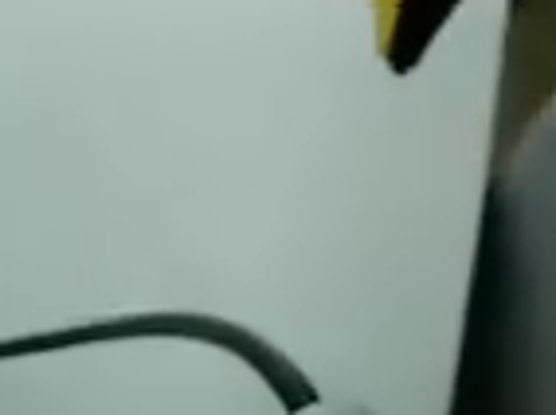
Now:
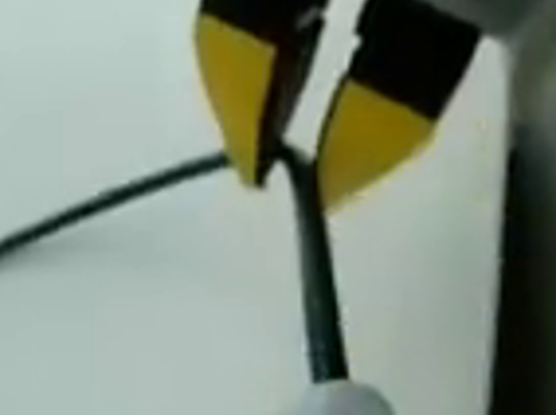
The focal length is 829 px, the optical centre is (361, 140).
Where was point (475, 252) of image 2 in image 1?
[447, 301]
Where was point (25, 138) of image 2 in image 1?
[45, 156]
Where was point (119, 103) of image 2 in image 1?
[137, 147]
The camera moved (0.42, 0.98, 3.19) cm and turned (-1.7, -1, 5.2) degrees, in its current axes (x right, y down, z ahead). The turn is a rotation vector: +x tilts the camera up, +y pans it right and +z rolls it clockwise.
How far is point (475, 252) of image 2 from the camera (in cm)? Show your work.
Same point in image 1: (447, 301)
Lens distortion: small
Without the rotation = (447, 301) rotated by (1.7, 1, -5.2) degrees = (474, 267)
Parallax in y = 267 - 252 = 15 px
Pixels from centre = 267 - 140 = 127 px
Depth = (focal length * move down - pixels from centre * move ahead) / parallax = (829 * 0.98 - 127 * 3.19) / 15 = (812.42 - 405.13) / 15 = 407.29 / 15 = 27.2 cm
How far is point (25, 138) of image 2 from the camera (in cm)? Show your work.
Same point in image 1: (45, 156)
Lens distortion: too large to triangulate
Depth ~ 32.6 cm
